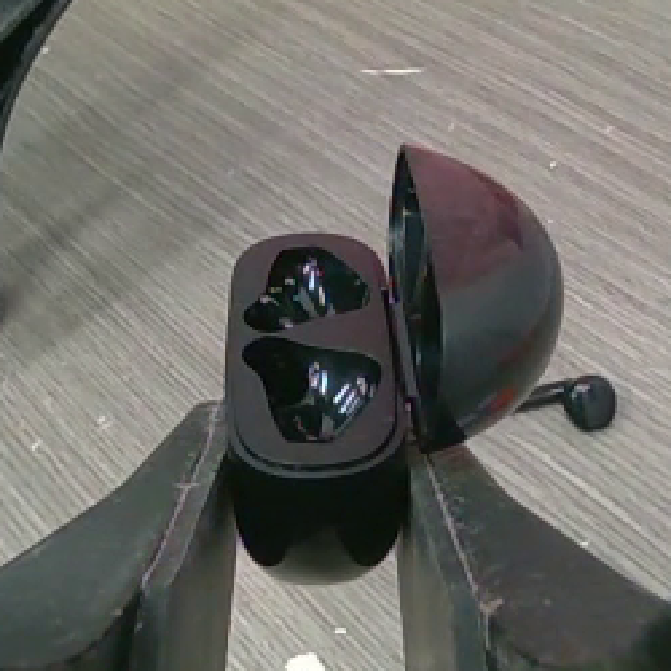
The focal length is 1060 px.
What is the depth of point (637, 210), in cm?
35.8
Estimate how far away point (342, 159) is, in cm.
39.5
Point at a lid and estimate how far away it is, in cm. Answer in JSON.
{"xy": [473, 267], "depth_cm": 11.6}
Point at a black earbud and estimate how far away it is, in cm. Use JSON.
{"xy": [589, 398], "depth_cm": 30.5}
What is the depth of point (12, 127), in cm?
43.6
